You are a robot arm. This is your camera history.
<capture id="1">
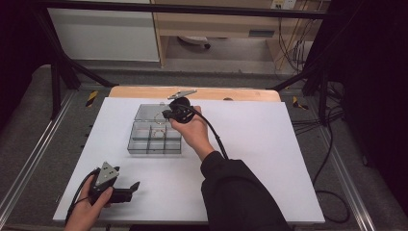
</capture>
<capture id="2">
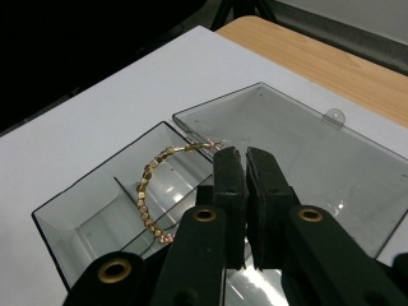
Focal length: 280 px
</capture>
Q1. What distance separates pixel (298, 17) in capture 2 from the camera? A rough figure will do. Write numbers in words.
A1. One hundred forty-nine centimetres

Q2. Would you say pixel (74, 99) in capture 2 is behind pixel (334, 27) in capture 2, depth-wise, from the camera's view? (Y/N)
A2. N

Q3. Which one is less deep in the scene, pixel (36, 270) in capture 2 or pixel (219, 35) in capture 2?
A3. Pixel (36, 270) in capture 2

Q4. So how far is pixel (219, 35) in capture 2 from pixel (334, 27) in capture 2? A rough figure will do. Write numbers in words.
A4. One hundred twenty-three centimetres

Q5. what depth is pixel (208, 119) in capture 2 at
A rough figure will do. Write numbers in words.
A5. Twenty-five centimetres

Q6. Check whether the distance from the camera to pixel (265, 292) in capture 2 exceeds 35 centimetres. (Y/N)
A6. N

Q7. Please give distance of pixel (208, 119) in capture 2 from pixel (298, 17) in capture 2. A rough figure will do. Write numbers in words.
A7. One hundred fifty-three centimetres

